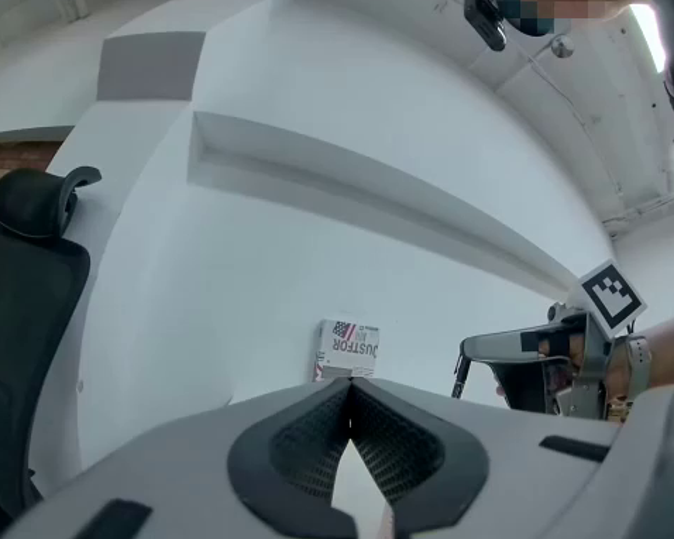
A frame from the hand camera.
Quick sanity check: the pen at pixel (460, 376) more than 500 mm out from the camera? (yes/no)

No.

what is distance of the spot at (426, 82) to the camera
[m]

0.886 m.

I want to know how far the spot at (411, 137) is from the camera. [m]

0.682 m.

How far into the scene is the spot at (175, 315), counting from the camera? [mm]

495 mm.

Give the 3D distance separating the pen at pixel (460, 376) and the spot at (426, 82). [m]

1.379 m.

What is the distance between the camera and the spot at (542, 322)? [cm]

94.7 cm.

